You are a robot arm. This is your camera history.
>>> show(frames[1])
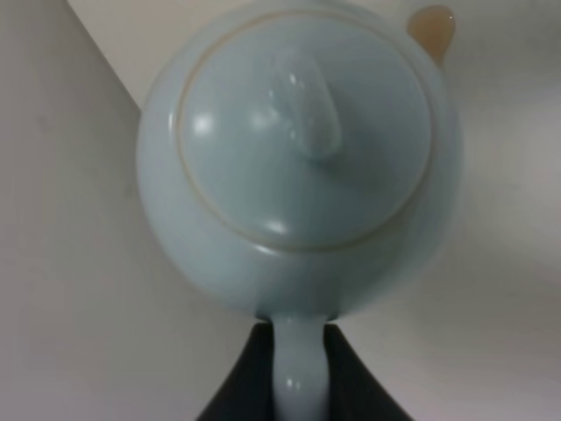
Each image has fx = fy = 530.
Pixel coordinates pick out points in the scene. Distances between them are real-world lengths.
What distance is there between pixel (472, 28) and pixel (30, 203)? 23.8 centimeters
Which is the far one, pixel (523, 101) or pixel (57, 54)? pixel (57, 54)
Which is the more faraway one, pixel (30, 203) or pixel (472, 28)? pixel (30, 203)
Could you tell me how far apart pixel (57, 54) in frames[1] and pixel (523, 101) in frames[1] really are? 26.0 centimeters
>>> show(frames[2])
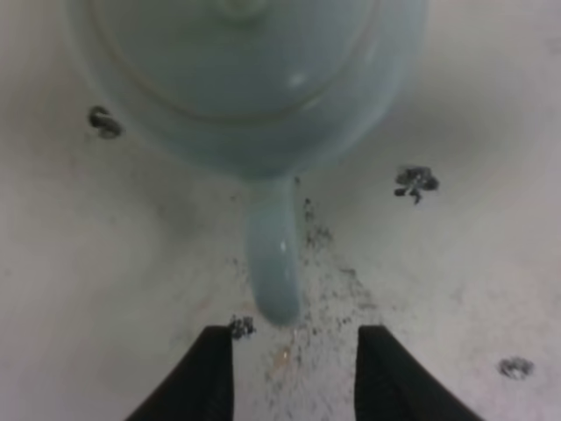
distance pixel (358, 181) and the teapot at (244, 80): 4.7 centimeters
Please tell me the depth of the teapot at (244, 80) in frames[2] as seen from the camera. 16.1 centimeters
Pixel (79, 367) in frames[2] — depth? 18.6 centimeters
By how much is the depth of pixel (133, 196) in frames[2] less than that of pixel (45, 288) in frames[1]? 11.3 centimeters
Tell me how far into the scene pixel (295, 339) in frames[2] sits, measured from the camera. 18.0 centimeters
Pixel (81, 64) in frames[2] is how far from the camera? 16.7 centimeters
